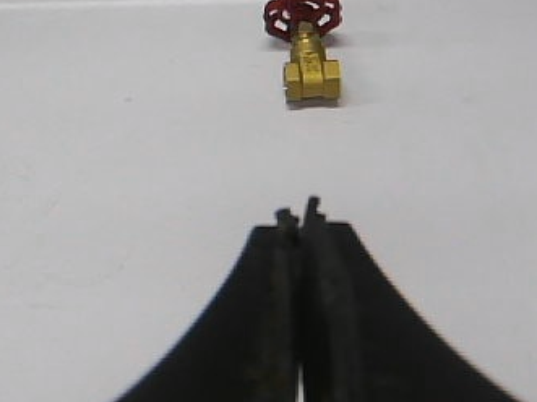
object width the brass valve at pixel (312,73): 3.2 cm
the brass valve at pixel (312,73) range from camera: 48.4 cm
